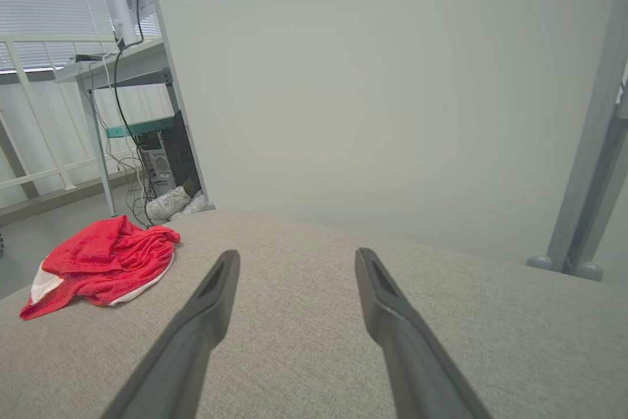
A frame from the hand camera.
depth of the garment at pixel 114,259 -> approx. 36 centimetres
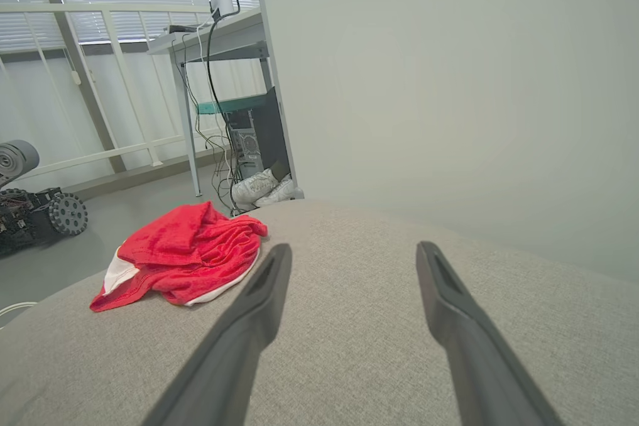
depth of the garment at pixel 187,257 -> approx. 34 centimetres
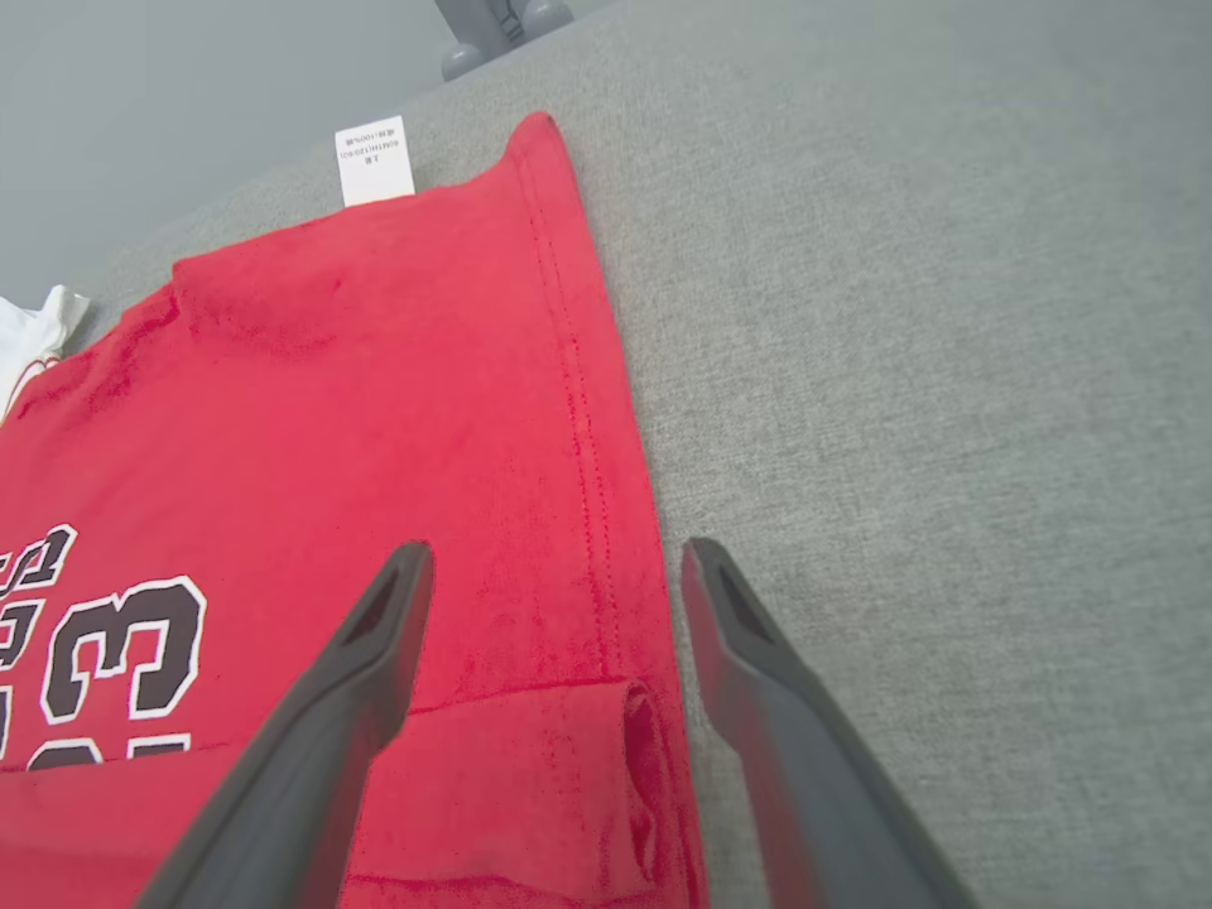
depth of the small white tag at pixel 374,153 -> approx. 22 centimetres
